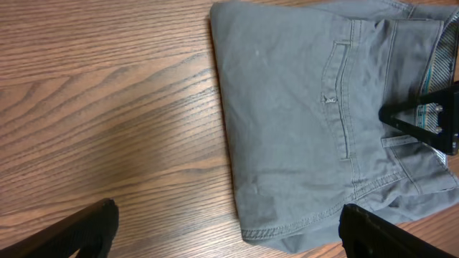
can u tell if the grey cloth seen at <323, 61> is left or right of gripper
Right.
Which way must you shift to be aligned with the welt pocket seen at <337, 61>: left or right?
Right.
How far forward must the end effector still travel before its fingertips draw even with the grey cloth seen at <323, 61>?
Roughly 0.216 m.
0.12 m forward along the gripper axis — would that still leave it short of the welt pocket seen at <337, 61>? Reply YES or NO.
YES.
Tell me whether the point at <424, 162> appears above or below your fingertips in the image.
Above.
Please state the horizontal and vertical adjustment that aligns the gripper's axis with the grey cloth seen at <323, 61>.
0.111 m to the right, 0.023 m up.
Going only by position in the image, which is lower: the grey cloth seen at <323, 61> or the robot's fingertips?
The robot's fingertips.
